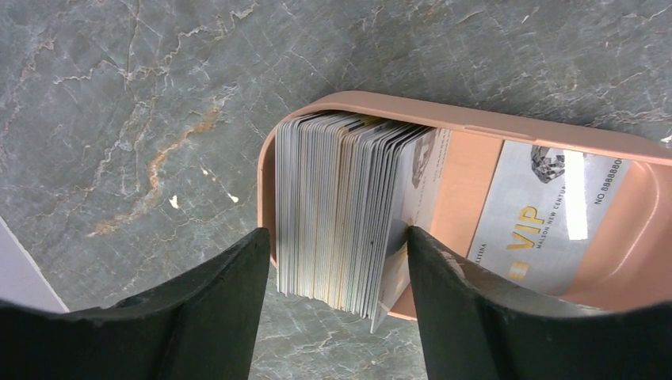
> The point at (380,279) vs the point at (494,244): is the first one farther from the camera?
nope
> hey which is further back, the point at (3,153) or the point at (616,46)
point at (3,153)
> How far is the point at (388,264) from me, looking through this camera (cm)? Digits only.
14.3
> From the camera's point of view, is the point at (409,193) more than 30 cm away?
nope
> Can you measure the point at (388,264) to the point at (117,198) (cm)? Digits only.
21.1
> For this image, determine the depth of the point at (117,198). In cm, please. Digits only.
24.7
